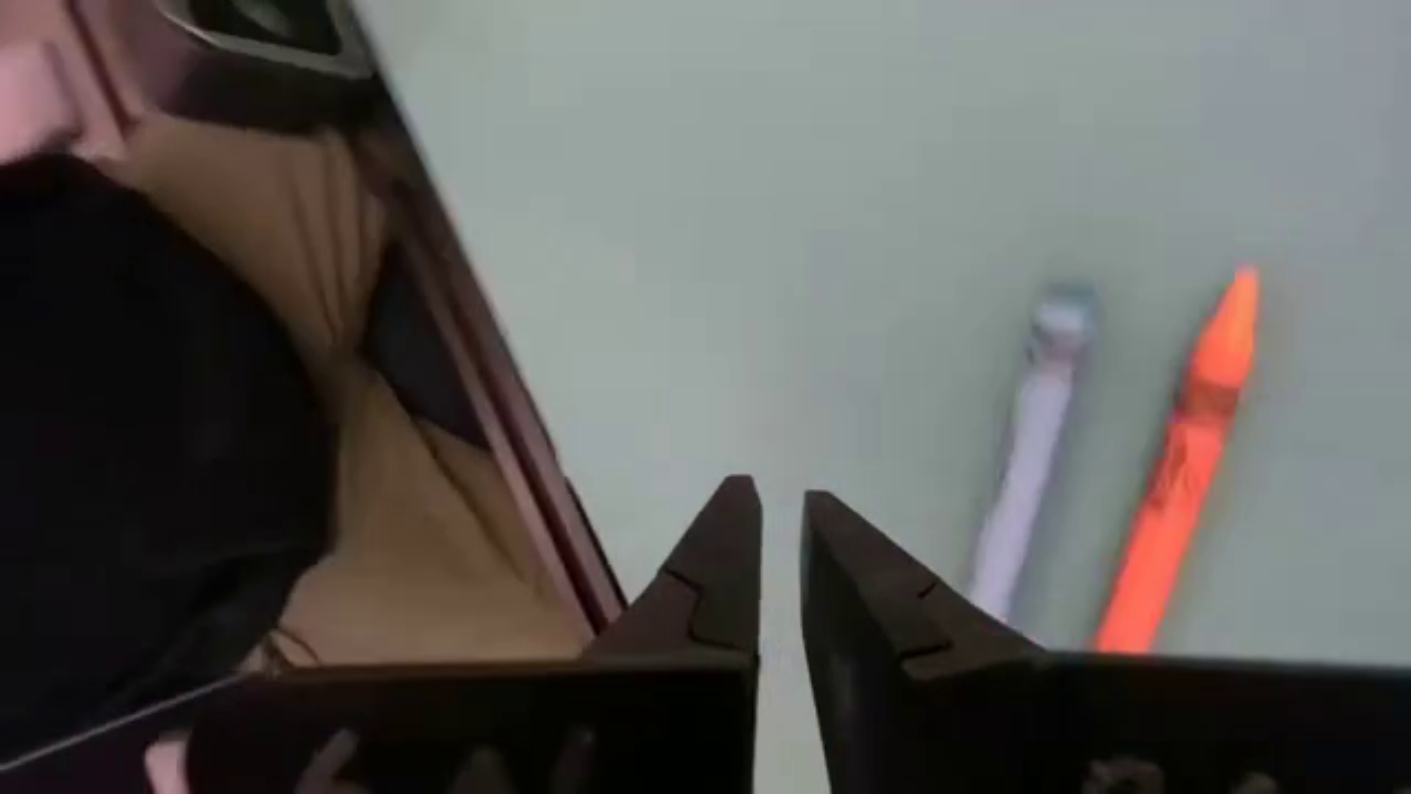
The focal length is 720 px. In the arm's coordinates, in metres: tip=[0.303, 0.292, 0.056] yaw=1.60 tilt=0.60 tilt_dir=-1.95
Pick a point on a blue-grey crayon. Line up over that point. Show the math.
Blue-grey crayon: pixel (1021, 459)
Where the gripper would land: (901, 459)
Offset right in the image ≈ 0.024 m
Offset up in the image ≈ 0.003 m
Image right, in the arm's axes = (cos(yaw), sin(yaw)) = (cos(1.60), sin(1.60)) = (-0.029, 1.000)
Image up, in the arm's axes = (-sin(yaw), cos(yaw)) = (-1.000, -0.029)
Move = offset right × image right + offset up × image up = 0.024 × (-0.029, 1.000) + 0.003 × (-1.000, -0.029) = (-0.004, 0.024) m
Goal = tip + move = (0.303, 0.292) + (-0.004, 0.024) = (0.299, 0.316) m
Length of the move = √((-0.004)² + 0.024²) = 0.024 m
Already lined up (within 0.02 m)? 0.024 ≥ 0.02, so no
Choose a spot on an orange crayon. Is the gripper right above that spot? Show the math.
Orange crayon: pixel (1173, 468)
Where the gripper would land: (901, 459)
Offset right in the image ≈ 0.050 m
Offset up in the image ≈ 0.005 m
Image right, in the arm's axes = (cos(yaw), sin(yaw)) = (cos(1.60), sin(1.60)) = (-0.029, 1.000)
Image up, in the arm's axes = (-sin(yaw), cos(yaw)) = (-1.000, -0.029)
Move = offset right × image right + offset up × image up = 0.050 × (-0.029, 1.000) + 0.005 × (-1.000, -0.029) = (-0.006, 0.050) m
Goal = tip + move = (0.303, 0.292) + (-0.006, 0.050) = (0.297, 0.342) m
Length of the move = √((-0.006)² + 0.050²) = 0.050 m
Lined up (within 0.02 m)? 0.050 ≥ 0.02, so no
